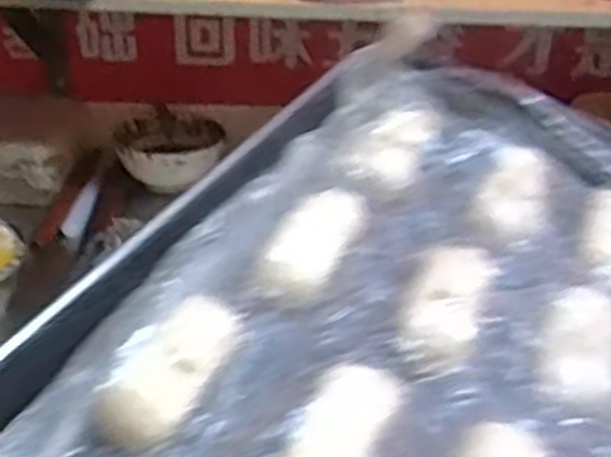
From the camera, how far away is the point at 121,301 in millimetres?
509

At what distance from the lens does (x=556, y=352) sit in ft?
1.705

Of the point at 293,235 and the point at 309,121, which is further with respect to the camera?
the point at 309,121

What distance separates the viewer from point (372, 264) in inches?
22.34

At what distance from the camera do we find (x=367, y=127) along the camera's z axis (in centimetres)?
69.8

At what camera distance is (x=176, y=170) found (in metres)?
1.343

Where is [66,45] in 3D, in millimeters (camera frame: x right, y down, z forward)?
(-412, -314, 1518)

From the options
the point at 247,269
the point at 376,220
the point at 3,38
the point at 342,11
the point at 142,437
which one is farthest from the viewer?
the point at 3,38

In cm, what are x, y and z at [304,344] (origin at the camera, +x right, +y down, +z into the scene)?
(-0.1, 6.7, 50.8)

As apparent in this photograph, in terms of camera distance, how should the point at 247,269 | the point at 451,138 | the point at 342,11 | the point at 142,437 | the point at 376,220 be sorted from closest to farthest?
the point at 142,437, the point at 247,269, the point at 376,220, the point at 451,138, the point at 342,11

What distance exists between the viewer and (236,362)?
0.491 m

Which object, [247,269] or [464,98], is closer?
[247,269]

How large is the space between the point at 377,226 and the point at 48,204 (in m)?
0.903

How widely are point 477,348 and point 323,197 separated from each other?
0.158 m

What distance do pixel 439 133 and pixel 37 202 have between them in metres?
0.873

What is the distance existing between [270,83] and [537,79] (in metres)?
0.475

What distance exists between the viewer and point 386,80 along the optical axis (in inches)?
28.47

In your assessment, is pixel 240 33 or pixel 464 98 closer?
pixel 464 98

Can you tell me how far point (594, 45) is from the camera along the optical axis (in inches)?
59.18

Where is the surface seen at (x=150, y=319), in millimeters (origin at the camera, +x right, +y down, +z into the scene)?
(-88, 52, 499)

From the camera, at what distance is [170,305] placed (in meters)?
0.505

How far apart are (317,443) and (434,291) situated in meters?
0.142

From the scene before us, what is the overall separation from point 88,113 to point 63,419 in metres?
1.146
